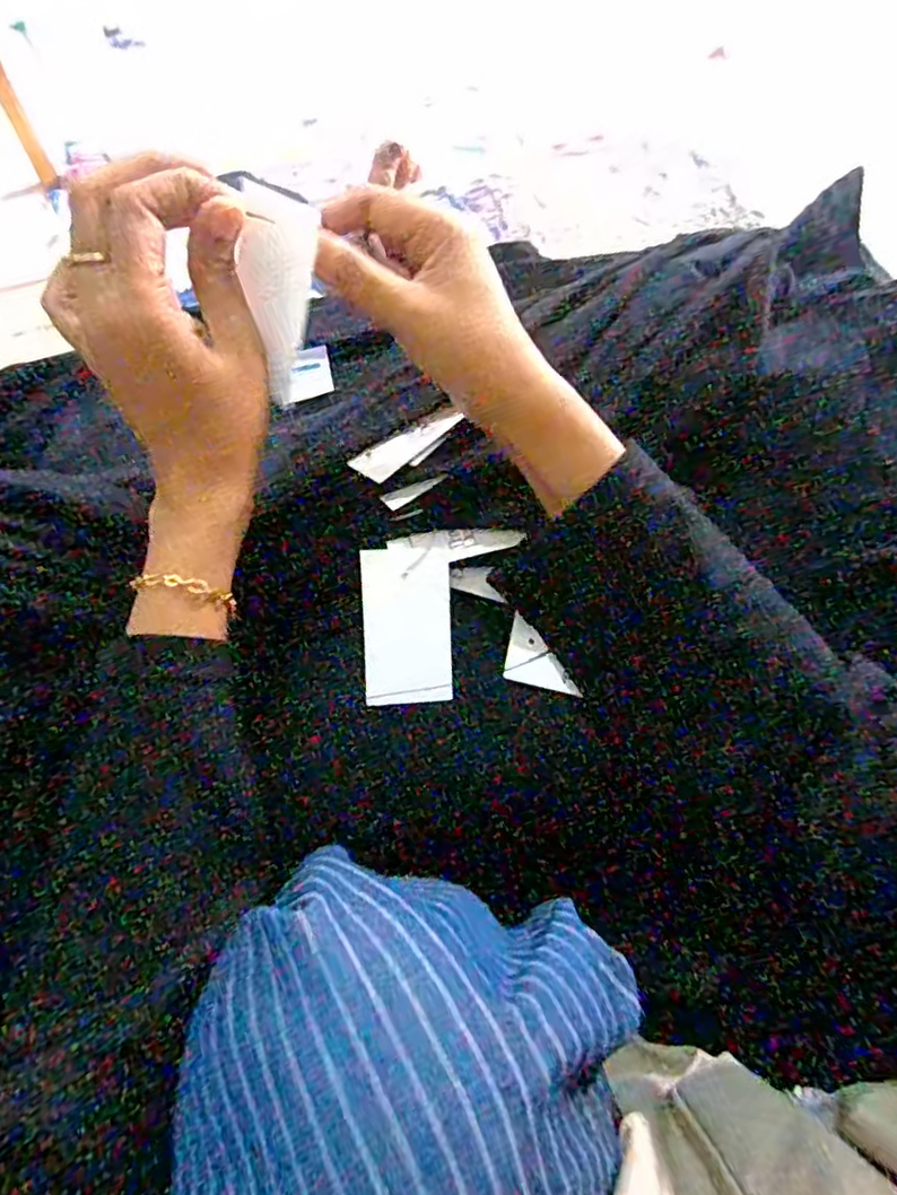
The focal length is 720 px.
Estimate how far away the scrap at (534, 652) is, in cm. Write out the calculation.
Edges: (516, 612), (579, 698)
Physical size ≈ 5.6 cm
Apparent size = √((579 - 516)² + (698 - 612)²) = 107 px
Depth = focal length · physical size / apparent size = 720 · 5.6 / 107 = 37.7 cm
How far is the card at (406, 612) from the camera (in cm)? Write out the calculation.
Edges: (403, 538), (410, 704)
Physical size ≈ 8.6 cm
Apparent size = √((410 - 403)² + (704 - 538)²) = 166 px
Depth = focal length · physical size / apparent size = 720 · 8.6 / 166 = 37.3 cm
